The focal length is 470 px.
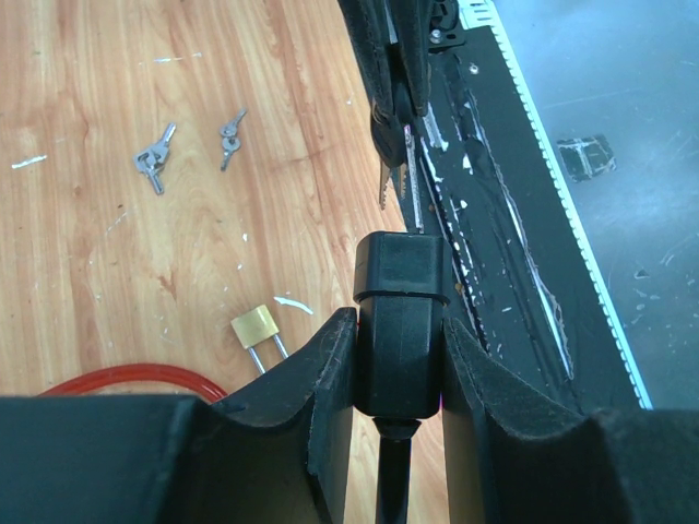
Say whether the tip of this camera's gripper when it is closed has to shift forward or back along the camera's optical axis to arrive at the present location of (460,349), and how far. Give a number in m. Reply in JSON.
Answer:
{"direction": "back", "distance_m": 0.039}

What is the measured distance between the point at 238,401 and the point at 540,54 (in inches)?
20.67

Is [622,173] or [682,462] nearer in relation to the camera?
[682,462]

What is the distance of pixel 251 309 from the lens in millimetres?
379

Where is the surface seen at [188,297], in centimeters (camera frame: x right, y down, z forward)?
(-12.7, 2.8, 39.3)

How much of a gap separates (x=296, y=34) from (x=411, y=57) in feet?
1.259

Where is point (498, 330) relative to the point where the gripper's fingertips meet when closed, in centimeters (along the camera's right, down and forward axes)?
(11.4, 3.9, 25.0)

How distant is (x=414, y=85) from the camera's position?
144 mm

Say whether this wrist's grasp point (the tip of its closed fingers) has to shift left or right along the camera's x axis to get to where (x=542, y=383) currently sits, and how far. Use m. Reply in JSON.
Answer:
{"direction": "right", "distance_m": 0.148}

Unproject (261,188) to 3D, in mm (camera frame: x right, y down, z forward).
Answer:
(-75, -64, 425)

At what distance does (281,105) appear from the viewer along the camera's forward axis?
451mm

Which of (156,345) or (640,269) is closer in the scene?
(156,345)

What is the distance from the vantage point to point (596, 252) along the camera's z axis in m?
0.421

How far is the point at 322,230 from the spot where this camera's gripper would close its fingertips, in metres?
0.275

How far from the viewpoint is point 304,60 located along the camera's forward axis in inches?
18.38

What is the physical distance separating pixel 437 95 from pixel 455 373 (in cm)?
41.7

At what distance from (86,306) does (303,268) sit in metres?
0.168

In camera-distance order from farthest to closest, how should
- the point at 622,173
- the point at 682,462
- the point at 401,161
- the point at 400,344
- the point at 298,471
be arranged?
the point at 622,173
the point at 401,161
the point at 400,344
the point at 298,471
the point at 682,462

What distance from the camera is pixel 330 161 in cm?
43.7

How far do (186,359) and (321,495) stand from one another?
32.2cm

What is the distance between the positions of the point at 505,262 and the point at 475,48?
0.766 ft

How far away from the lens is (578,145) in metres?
0.455

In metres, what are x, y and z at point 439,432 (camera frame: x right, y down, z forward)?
(0.073, 0.137, 0.371)

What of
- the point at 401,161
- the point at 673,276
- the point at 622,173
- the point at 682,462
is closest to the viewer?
the point at 682,462

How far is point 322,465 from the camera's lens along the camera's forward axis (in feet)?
0.266

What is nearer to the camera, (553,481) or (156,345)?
(553,481)

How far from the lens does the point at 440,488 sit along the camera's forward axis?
1.176 ft
